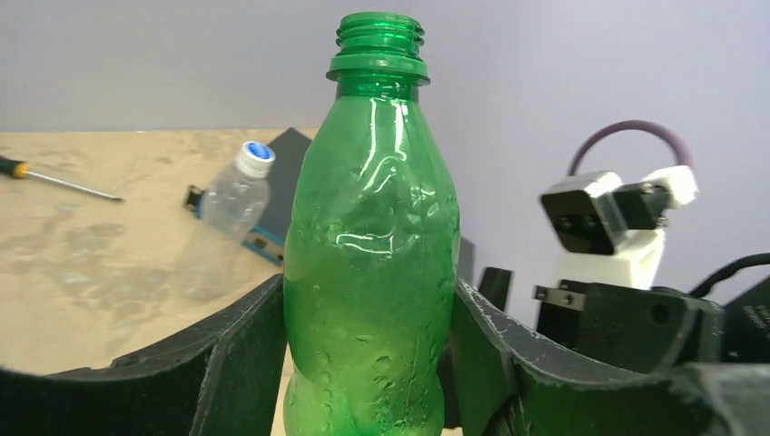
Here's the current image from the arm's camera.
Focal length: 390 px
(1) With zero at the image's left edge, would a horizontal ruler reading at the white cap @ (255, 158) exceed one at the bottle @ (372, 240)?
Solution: No
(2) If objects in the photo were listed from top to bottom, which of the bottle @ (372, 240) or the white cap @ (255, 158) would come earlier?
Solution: The white cap
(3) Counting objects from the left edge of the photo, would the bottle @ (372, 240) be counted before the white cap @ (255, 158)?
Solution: No
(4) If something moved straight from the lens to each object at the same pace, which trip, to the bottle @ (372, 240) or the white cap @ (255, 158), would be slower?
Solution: The white cap
